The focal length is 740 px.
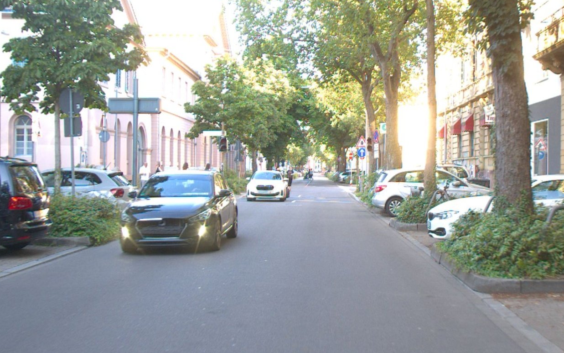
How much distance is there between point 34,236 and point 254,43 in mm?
25058

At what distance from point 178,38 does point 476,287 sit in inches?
2415

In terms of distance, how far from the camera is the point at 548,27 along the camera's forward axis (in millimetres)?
23595

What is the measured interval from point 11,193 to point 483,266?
25.5 feet

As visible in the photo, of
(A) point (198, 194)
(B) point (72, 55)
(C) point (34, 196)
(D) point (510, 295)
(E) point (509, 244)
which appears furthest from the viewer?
(B) point (72, 55)

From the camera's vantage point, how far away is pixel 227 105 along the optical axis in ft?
180

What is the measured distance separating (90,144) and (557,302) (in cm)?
3223

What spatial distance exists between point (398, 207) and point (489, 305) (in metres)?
12.0

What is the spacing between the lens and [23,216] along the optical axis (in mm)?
12837

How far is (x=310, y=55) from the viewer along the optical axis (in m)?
37.2

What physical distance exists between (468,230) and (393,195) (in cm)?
1269

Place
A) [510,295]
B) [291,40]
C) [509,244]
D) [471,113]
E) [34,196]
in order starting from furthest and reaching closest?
[471,113], [291,40], [34,196], [509,244], [510,295]

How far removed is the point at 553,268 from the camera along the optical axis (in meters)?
9.11

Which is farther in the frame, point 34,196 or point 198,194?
point 198,194

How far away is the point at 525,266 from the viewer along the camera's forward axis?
9080 mm

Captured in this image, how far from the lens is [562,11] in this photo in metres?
24.8

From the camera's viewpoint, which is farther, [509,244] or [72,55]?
[72,55]

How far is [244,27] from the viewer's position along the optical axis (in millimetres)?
36109

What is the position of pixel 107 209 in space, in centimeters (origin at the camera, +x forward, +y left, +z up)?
(1711, 396, -71)

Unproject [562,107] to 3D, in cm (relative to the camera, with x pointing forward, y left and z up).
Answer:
(2493, -973, 229)

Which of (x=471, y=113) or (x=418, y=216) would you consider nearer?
(x=418, y=216)

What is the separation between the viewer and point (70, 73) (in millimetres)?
15841

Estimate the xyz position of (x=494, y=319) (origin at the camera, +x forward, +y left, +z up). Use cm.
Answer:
(748, -219, -140)
